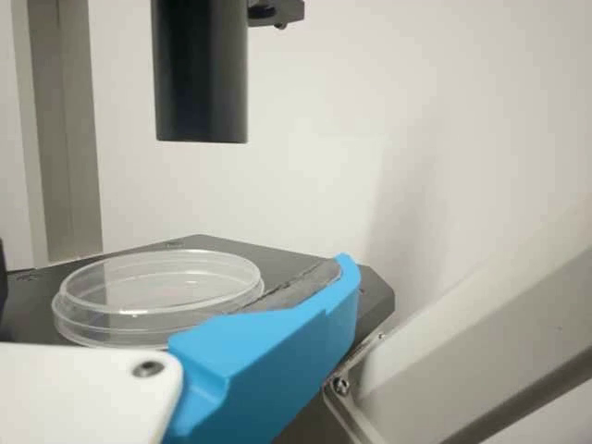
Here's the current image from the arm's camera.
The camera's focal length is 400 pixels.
how far the spot at pixel 180,56 from the dark cylinder located at 201,69
Roughly is fine. -> Roughly 1cm
What is the distance between the camera and the dark cylinder located at 201,69? Roughly is fine. -> Roughly 18cm
depth from camera for the spot at pixel 60,234
Roughly is fine. -> Roughly 26cm
Can you see whether the spot at pixel 180,56 or the spot at pixel 44,30 is farther from the camera? -> The spot at pixel 44,30
Estimate how far the spot at pixel 30,13 lies from the spot at pixel 32,94 in the physical scene. Roughly is fine. -> Roughly 5cm
Looking at this photo, what's the depth of the spot at pixel 67,255? Roughly is fine. -> Roughly 27cm
